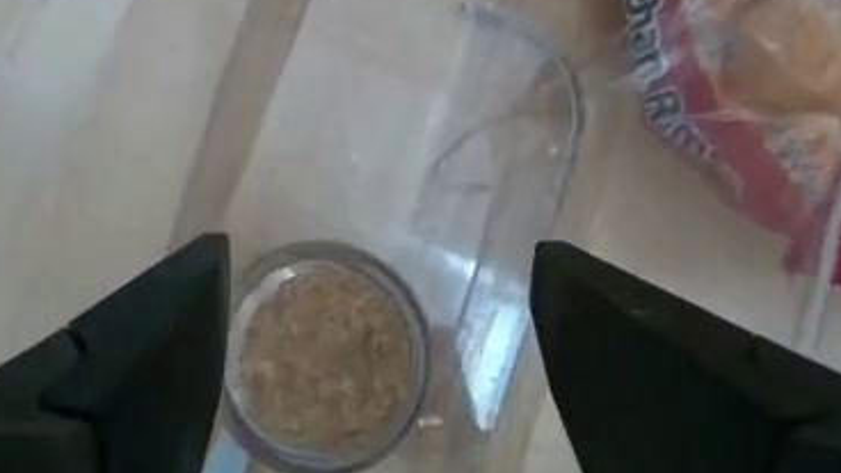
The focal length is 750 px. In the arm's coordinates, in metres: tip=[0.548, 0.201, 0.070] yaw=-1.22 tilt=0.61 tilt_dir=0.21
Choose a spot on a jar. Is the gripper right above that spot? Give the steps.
Jar: pixel (323, 357)
Going straight down, the gripper lands at: (328, 293)
Offset right in the image ≈ -0.001 m
Offset up in the image ≈ -0.015 m
Image right, in the arm's axes = (cos(yaw), sin(yaw)) = (cos(-1.22), sin(-1.22)) = (0.344, -0.939)
Image up, in the arm's axes = (-sin(yaw), cos(yaw)) = (0.939, 0.344)
Move = offset right * image right + offset up * image up = -0.001 * (0.344, -0.939) + (-0.015) * (0.939, 0.344) = (-0.014, -0.004) m
New position = tip + move = (0.548, 0.201) + (-0.014, -0.004) = (0.534, 0.197) m
Length of the move = sqrt((-0.014)^2 + (-0.004)^2) = 0.015 m
Lined up (within 0.02 m)? 0.015 < 0.02, so yes
